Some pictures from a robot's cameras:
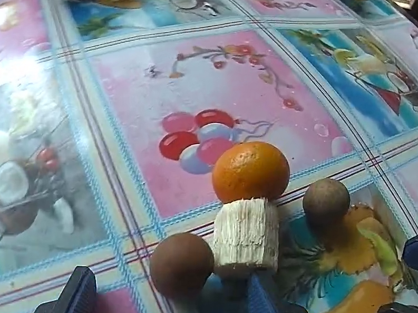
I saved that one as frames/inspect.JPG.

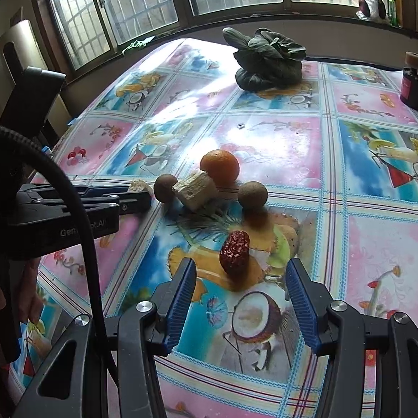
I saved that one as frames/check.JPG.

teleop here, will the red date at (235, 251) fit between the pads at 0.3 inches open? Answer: No
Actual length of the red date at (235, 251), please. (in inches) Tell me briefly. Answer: Looks like 1.2 inches.
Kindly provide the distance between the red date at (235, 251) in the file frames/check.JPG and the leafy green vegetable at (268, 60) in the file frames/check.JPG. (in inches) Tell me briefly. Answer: 12.7 inches or so.
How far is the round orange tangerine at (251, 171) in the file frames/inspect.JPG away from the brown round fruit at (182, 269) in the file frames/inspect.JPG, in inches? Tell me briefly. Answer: Somewhere around 1.9 inches.
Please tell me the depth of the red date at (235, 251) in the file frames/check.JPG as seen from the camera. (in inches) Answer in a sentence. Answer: It's roughly 5.5 inches from the lens.
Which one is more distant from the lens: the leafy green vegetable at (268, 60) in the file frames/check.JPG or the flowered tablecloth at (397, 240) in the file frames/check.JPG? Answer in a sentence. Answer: The leafy green vegetable is the more distant one.
